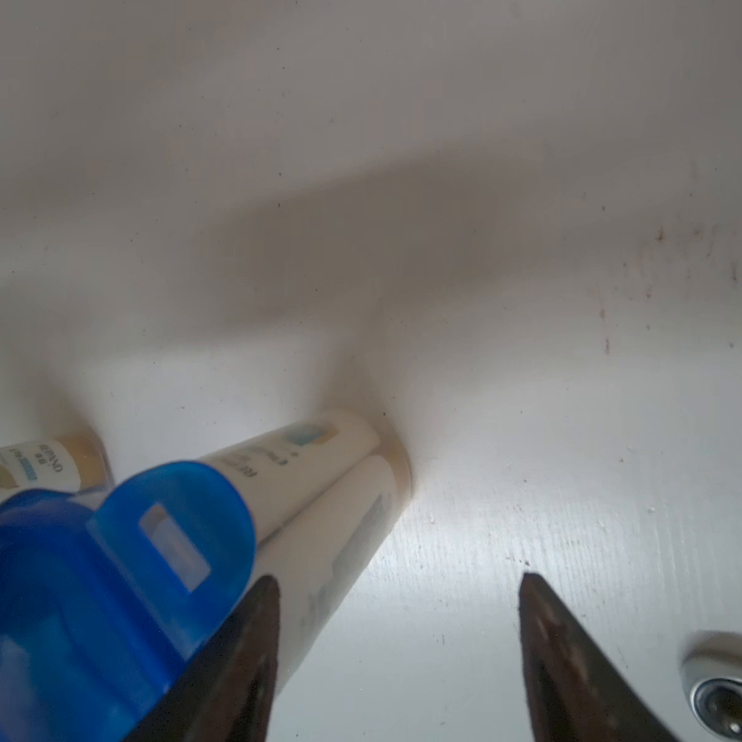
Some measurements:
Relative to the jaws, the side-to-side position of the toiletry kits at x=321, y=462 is thirty millimetres to the left.
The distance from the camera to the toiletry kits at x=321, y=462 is one hundred seventy-one millimetres.
